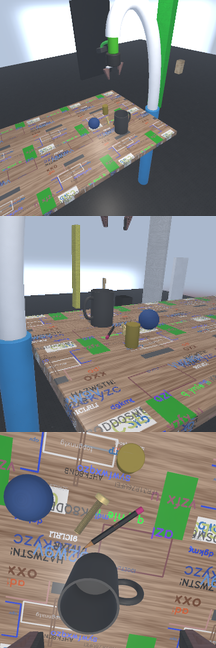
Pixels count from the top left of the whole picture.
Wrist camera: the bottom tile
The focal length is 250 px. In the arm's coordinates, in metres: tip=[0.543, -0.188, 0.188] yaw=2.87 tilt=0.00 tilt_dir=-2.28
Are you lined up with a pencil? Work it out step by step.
Pencil: pixel (115, 527)
Going straight down, the gripper lands at: (112, 530)
Gap right in the picture ≈ 0.005 m
Gap up in the picture ≈ 0.005 m
Picture right, in the arm's axes = (cos(yaw), sin(yaw)) = (cos(2.87), sin(2.87)) = (-0.963, 0.268)
Picture up, in the arm's axes = (-sin(yaw), cos(yaw)) = (-0.268, -0.963)
Move = gap right × picture right + gap up × picture up = 0.005 × (-0.963, 0.268) + 0.005 × (-0.268, -0.963) = (-0.006, -0.003) m
Goal = tip + move = (0.543, -0.188) + (-0.006, -0.003) = (0.537, -0.191) m
Length of the move = √((-0.006)² + (-0.003)²) = 0.007 m
Lined up (within 0.02 m)? 0.007 < 0.02, so yes
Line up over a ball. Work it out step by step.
Ball: pixel (28, 497)
Going straight down, the gripper lands at: (112, 530)
Gap right in the picture ≈ -0.109 m
Gap up in the picture ≈ 0.053 m
Picture right, in the arm's axes = (cos(yaw), sin(yaw)) = (cos(2.87), sin(2.87)) = (-0.963, 0.268)
Picture up, in the arm's axes = (-sin(yaw), cos(yaw)) = (-0.268, -0.963)
Move = gap right × picture right + gap up × picture up = -0.109 × (-0.963, 0.268) + 0.053 × (-0.268, -0.963) = (0.091, -0.080) m
Goal = tip + move = (0.543, -0.188) + (0.091, -0.080) = (0.634, -0.268) m
Length of the move = √(0.091² + (-0.080)²) = 0.121 m
Lined up before the move (within 0.02 m)? 0.121 ≥ 0.02, so no
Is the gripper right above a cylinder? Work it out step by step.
Cylinder: pixel (130, 458)
Going straight down, the gripper lands at: (112, 530)
Gap right in the picture ≈ 0.022 m
Gap up in the picture ≈ 0.104 m
Picture right, in the arm's axes = (cos(yaw), sin(yaw)) = (cos(2.87), sin(2.87)) = (-0.963, 0.268)
Picture up, in the arm's axes = (-sin(yaw), cos(yaw)) = (-0.268, -0.963)
Move = gap right × picture right + gap up × picture up = 0.022 × (-0.963, 0.268) + 0.104 × (-0.268, -0.963) = (-0.049, -0.094) m
Goal = tip + move = (0.543, -0.188) + (-0.049, -0.094) = (0.494, -0.282) m
Length of the move = √((-0.049)² + (-0.094)²) = 0.106 m
Lined up (within 0.02 m)? 0.106 ≥ 0.02, so no
